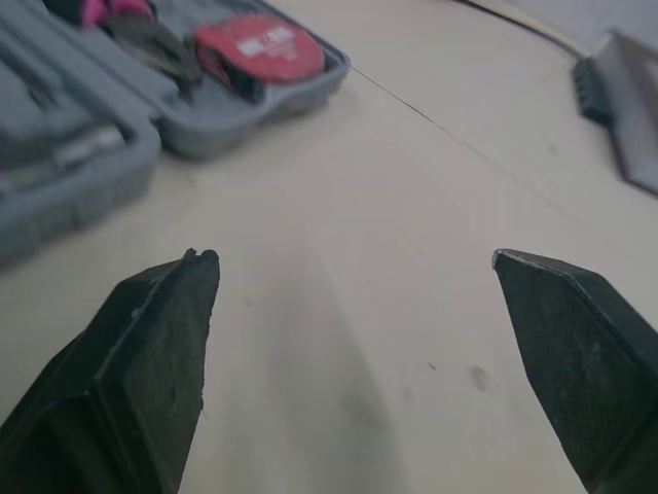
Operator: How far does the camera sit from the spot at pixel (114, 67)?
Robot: 16.6cm
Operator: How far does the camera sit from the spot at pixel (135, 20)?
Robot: 19.6cm
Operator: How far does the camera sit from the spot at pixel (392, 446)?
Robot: 13.2cm
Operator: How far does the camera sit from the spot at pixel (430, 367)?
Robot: 15.5cm
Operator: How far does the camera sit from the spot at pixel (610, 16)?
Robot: 49.0cm
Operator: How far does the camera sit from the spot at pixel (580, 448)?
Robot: 6.7cm
